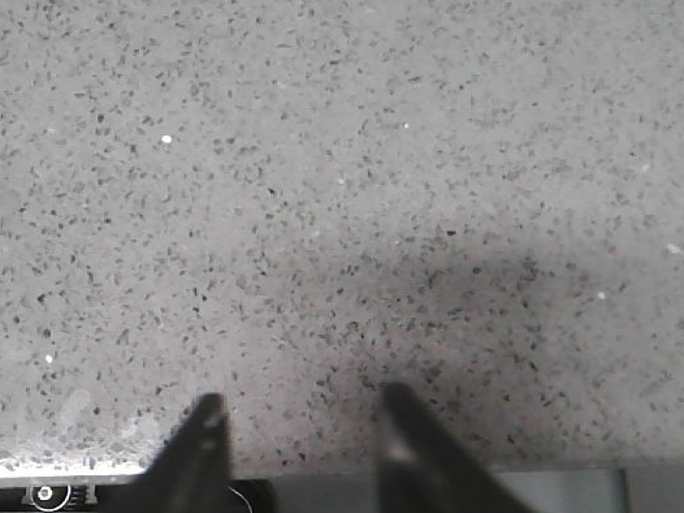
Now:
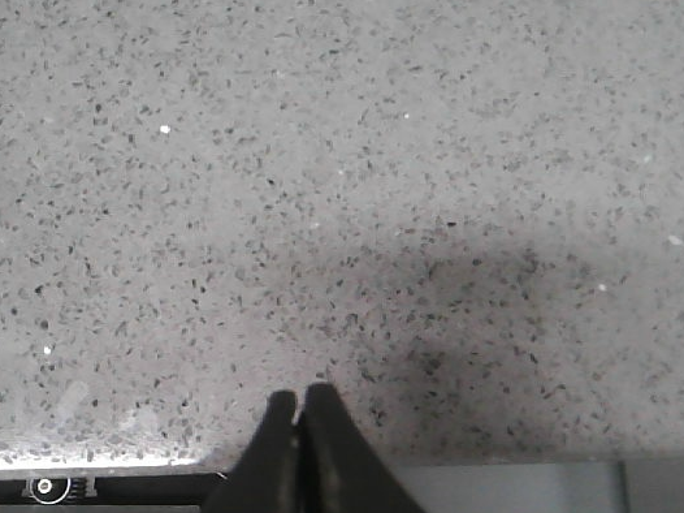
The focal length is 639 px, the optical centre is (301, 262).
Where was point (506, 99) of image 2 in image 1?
[505, 109]
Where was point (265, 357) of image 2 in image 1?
[266, 365]
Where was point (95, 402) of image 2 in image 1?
[97, 410]
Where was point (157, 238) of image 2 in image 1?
[159, 247]
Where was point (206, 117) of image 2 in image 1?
[207, 127]
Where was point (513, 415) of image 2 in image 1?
[513, 423]
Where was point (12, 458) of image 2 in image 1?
[14, 466]
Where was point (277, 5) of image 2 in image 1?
[278, 17]
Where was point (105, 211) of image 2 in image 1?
[108, 220]
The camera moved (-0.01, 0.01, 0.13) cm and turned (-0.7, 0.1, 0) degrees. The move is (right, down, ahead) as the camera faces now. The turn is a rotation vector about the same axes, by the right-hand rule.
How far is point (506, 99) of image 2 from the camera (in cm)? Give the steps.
Same point in image 1: (505, 109)
Lens distortion: small
Without the rotation = (505, 109) rotated by (0.7, -0.1, 0) degrees = (504, 101)
Parallax in x = 504 - 506 = -2 px, too small to triangulate
Depth by eye ≈ 22.0 cm
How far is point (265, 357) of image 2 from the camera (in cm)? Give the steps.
Same point in image 1: (266, 365)
Lens distortion: small
Without the rotation = (266, 365) rotated by (0.7, -0.1, 0) degrees = (265, 357)
Parallax in x = 265 - 265 = 0 px, too small to triangulate
Depth by eye ≈ 19.9 cm
